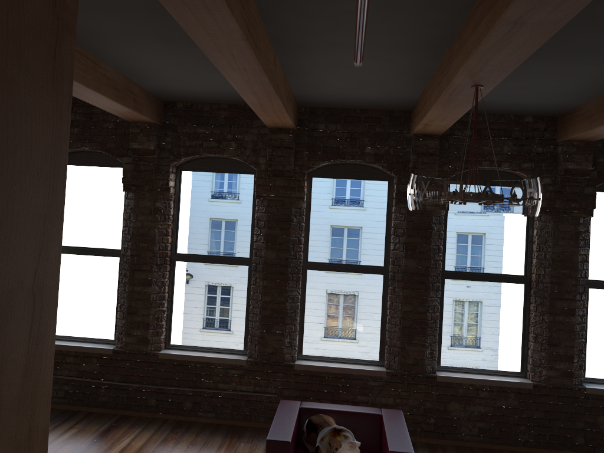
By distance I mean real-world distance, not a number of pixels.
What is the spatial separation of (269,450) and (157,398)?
2.24 metres

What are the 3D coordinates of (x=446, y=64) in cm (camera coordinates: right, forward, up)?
(96, 347, 91)

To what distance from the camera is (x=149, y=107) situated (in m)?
5.26

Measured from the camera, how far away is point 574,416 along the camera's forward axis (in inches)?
206

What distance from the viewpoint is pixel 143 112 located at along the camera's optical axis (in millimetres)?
5120

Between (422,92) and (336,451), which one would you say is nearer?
(336,451)

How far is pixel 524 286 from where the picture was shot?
18.0 ft

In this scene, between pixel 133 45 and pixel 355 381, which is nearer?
pixel 133 45

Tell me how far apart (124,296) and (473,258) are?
12.4 ft

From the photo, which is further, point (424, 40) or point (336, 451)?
point (336, 451)

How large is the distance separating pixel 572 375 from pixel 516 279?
106 cm

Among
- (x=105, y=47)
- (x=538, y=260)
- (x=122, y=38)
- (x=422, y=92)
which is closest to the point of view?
(x=122, y=38)

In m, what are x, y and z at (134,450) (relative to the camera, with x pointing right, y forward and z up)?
(-1.54, 4.79, -2.28)

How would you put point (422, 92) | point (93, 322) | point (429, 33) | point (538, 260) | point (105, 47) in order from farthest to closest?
point (93, 322), point (538, 260), point (422, 92), point (105, 47), point (429, 33)

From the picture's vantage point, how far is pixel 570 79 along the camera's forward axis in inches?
157

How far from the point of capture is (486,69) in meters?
2.97

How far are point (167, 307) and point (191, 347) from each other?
515 millimetres

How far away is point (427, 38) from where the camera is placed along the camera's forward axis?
3.28m

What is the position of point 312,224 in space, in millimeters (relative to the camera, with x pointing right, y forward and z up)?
(119, 5709, -241)

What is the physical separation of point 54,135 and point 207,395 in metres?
5.08

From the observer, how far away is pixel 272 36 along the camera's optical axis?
3408 millimetres

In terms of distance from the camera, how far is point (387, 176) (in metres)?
5.62

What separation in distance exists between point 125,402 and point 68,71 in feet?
17.7
